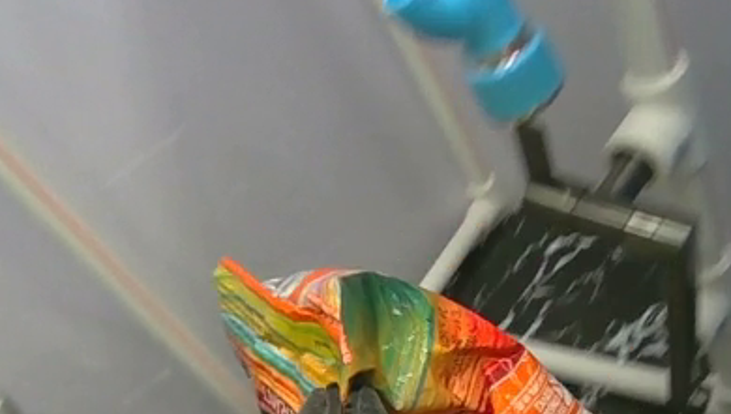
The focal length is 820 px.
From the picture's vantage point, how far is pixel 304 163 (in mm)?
839

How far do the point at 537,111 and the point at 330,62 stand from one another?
19.48 inches

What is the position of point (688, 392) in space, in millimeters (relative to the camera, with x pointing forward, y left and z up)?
(498, -202, -115)

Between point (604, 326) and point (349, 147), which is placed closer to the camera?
point (604, 326)

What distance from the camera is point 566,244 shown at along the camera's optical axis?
0.872m

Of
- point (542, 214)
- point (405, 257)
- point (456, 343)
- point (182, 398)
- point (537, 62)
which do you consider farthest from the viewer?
point (405, 257)

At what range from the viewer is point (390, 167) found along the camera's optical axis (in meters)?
0.898

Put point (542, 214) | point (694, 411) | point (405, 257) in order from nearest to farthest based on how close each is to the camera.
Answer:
point (542, 214) < point (694, 411) < point (405, 257)

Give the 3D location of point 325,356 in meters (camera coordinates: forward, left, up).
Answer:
(0.149, 0.007, -0.028)

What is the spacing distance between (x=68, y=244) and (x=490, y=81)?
1.657 ft

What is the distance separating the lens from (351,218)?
35.01 inches

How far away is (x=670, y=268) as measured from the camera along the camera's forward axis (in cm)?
40.3

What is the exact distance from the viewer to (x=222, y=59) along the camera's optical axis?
764 millimetres

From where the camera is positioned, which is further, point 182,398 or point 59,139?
point 182,398

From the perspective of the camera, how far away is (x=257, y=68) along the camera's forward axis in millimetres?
784

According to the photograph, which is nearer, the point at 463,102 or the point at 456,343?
the point at 456,343

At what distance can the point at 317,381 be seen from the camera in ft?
0.485

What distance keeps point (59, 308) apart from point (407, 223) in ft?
1.279

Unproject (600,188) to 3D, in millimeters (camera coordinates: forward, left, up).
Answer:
(426, -122, 9)

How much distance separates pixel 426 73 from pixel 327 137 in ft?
0.403

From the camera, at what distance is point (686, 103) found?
1.433 ft

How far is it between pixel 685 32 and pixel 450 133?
1.094ft

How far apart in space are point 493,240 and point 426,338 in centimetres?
79.5
